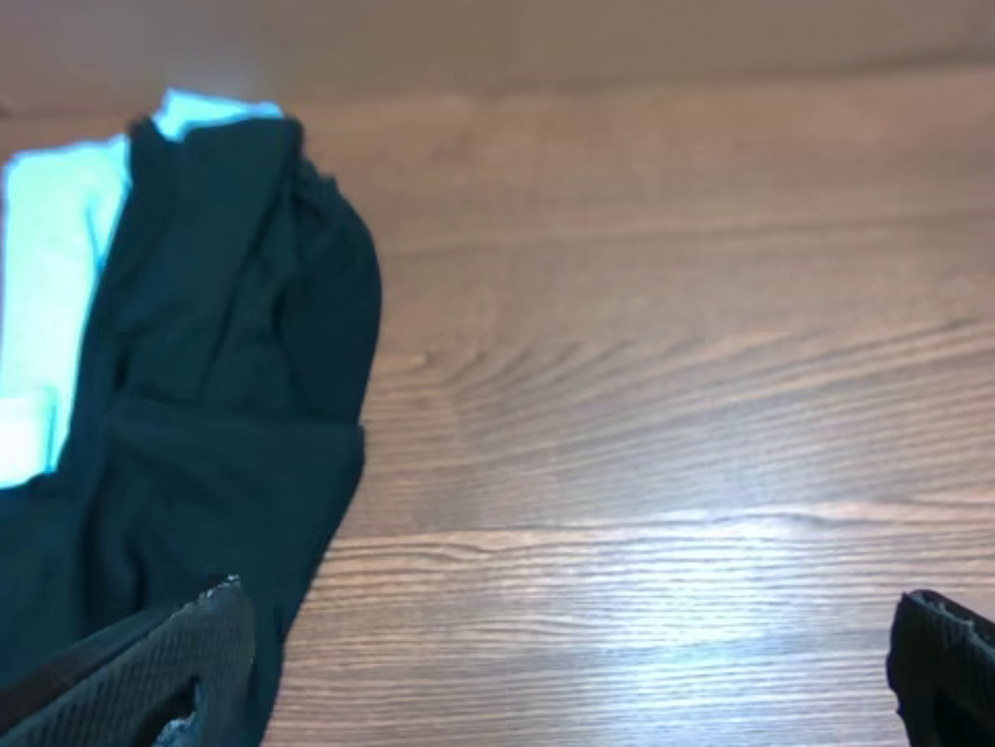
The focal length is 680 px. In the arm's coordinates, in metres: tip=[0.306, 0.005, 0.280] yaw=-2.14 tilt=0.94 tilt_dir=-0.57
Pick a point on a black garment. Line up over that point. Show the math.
Black garment: pixel (195, 490)
Where the gripper would land: (570, 695)
Gap right in the image ≈ -0.214 m
Gap up in the image ≈ 0.103 m
Image right, in the arm's axes = (cos(yaw), sin(yaw)) = (cos(-2.14), sin(-2.14)) = (-0.539, -0.842)
Image up, in the arm's axes = (-sin(yaw), cos(yaw)) = (0.842, -0.539)
Move = gap right × image right + gap up × image up = -0.214 × (-0.539, -0.842) + 0.103 × (0.842, -0.539) = (0.202, 0.125) m
Target = tip + move = (0.306, 0.005) + (0.202, 0.125) = (0.508, 0.130) m
Distance to move = √(0.202² + 0.125²) = 0.238 m
Lined up to begin with (within 0.02 m)? 0.238 ≥ 0.02, so no
